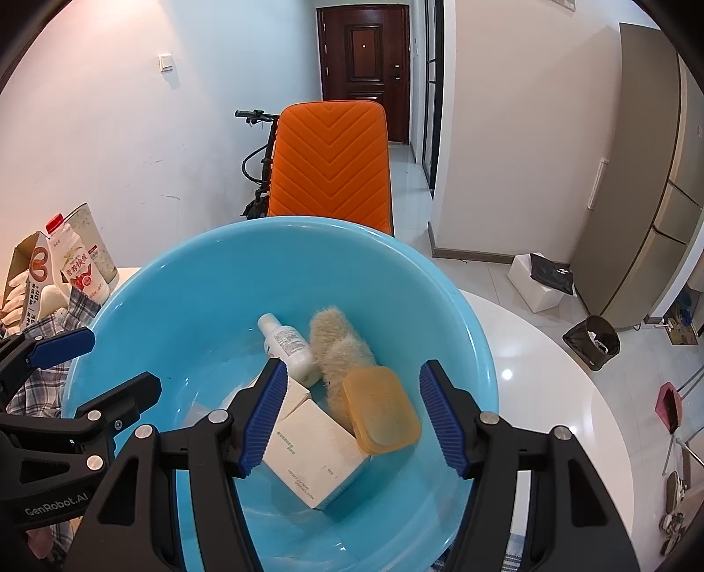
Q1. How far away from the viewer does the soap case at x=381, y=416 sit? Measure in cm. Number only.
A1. 15.7

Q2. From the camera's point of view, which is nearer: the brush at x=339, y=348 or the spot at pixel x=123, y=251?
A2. brush at x=339, y=348

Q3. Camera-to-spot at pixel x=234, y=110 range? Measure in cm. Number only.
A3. 131.3

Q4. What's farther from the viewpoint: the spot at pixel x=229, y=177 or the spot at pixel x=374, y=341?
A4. spot at pixel x=229, y=177

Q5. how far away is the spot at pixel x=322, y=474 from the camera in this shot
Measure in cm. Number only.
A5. 13.9

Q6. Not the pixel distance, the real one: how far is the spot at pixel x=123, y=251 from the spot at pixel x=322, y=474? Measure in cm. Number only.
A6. 110.9

